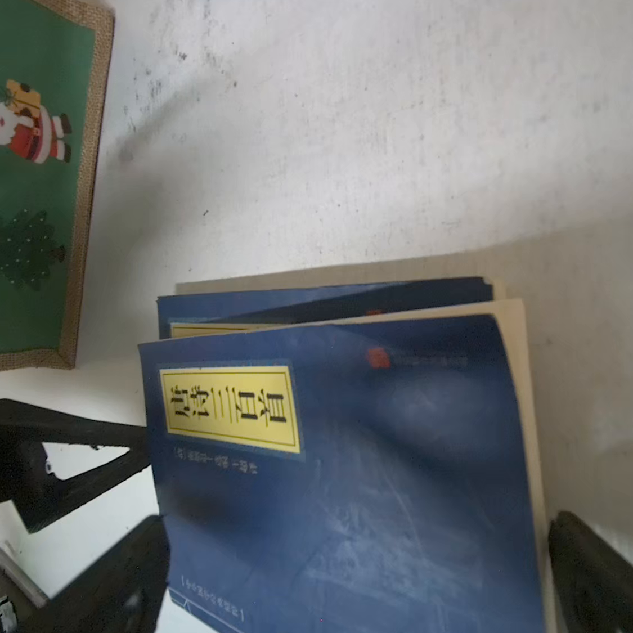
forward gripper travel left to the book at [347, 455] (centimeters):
3
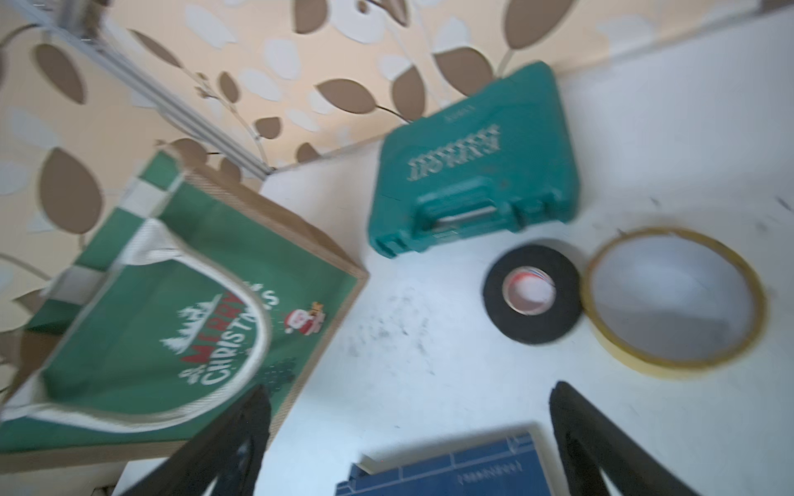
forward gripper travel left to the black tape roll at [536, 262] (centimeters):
17
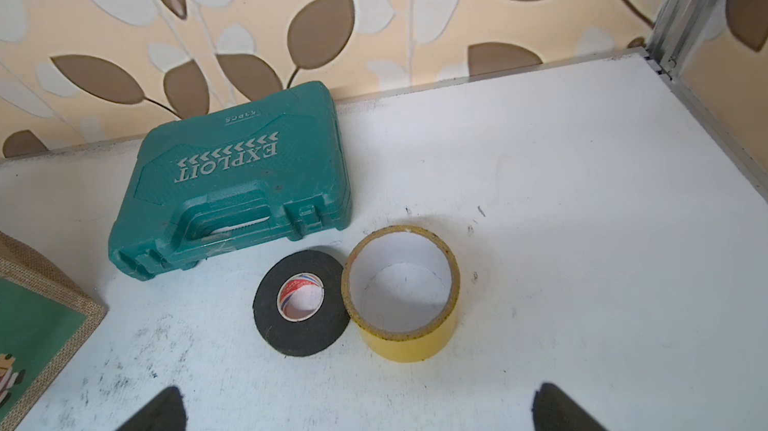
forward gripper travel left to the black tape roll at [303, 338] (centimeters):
15
